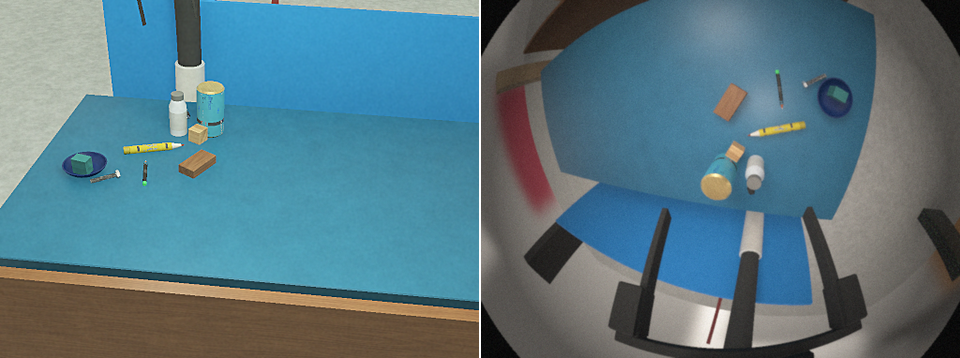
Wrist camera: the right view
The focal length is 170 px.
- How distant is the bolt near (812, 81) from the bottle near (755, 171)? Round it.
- Around 10 inches.
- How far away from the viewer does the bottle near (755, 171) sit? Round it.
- It's 14 inches away.
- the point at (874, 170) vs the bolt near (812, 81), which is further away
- The point at (874, 170) is deeper.
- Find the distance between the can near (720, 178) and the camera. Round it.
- Roughly 13 inches.
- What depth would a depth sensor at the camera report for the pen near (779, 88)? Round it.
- Approximately 12 inches.
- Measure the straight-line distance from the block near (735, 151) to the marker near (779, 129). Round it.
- Approximately 5 inches.
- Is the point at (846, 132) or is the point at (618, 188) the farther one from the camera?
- The point at (618, 188) is more distant.
